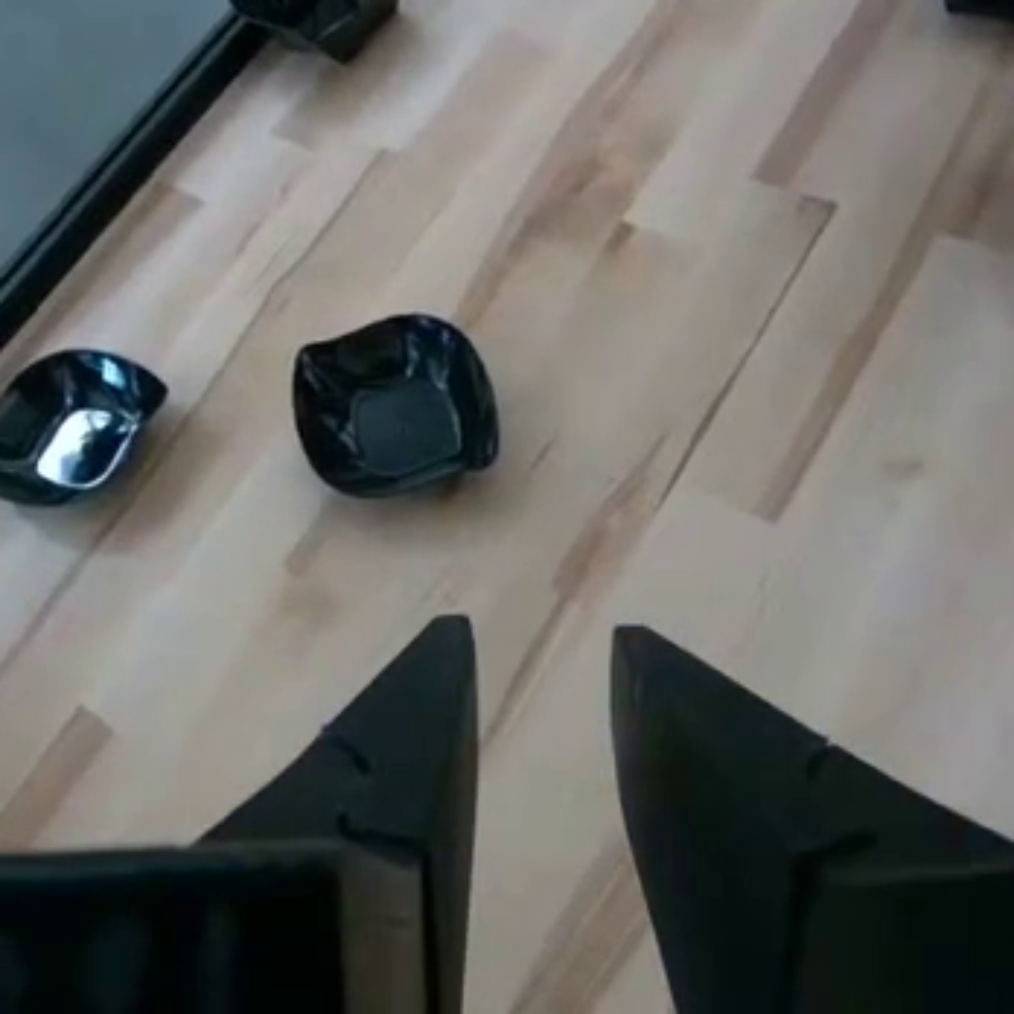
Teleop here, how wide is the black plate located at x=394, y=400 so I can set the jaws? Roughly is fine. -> 0.08m wide.
